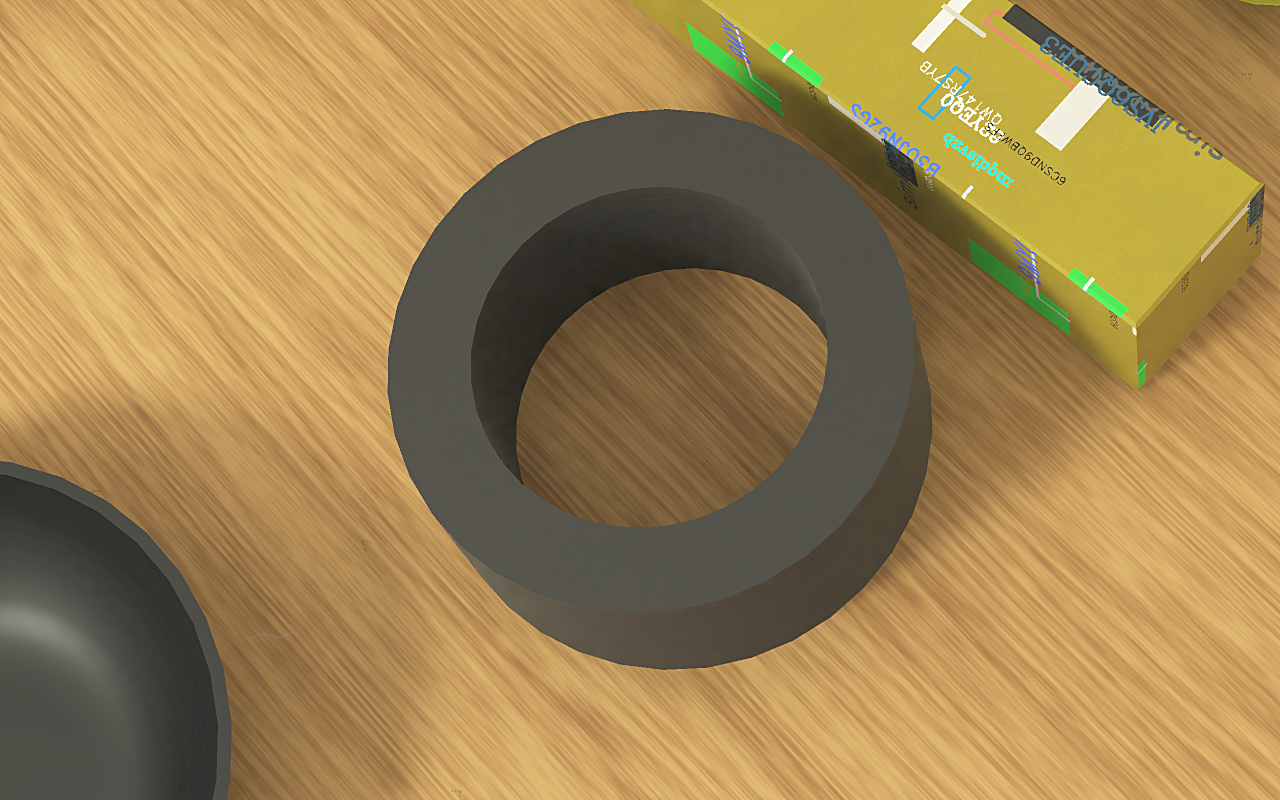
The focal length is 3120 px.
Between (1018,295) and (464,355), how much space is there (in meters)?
0.126

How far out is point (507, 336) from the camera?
2.256 feet

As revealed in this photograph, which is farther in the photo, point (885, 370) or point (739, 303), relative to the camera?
point (739, 303)

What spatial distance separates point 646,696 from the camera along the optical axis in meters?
0.681

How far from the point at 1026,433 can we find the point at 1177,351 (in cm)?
3.8

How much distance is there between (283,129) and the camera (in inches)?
29.18

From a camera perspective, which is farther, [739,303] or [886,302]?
[739,303]

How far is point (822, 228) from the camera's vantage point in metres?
0.658

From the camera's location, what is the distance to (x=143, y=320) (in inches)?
28.78

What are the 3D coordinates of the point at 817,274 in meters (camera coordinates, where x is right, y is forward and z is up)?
(0.037, 0.655, 0.026)

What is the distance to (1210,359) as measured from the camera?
68.5 centimetres

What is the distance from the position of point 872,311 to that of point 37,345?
0.207m

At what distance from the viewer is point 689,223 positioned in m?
0.686

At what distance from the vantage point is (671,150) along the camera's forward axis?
0.670 metres

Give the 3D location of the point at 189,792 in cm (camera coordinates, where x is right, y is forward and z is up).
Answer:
(-9.7, 67.3, -8.5)

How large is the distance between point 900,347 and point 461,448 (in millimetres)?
94

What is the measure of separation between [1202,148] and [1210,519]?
0.264ft

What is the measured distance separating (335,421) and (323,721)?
0.230ft

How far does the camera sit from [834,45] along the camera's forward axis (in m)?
0.679

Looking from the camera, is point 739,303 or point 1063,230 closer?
point 1063,230

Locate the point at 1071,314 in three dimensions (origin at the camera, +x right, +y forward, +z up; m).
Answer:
(0.093, 0.674, 0.018)
